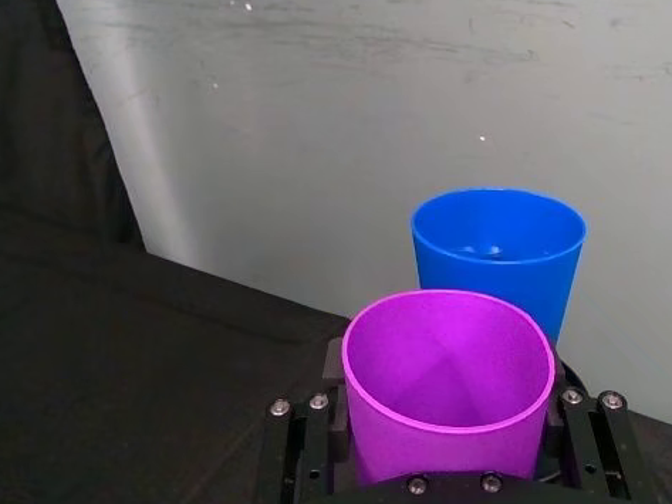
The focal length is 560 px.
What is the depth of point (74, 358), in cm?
40.3
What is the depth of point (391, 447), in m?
0.102
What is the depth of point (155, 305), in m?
0.455
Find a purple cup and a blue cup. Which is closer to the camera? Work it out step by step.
Purple cup: pixel (449, 369), depth ~ 14.0 cm
Blue cup: pixel (506, 244), depth ~ 23.2 cm
Comparison: 14.0 < 23.2
Closer: purple cup
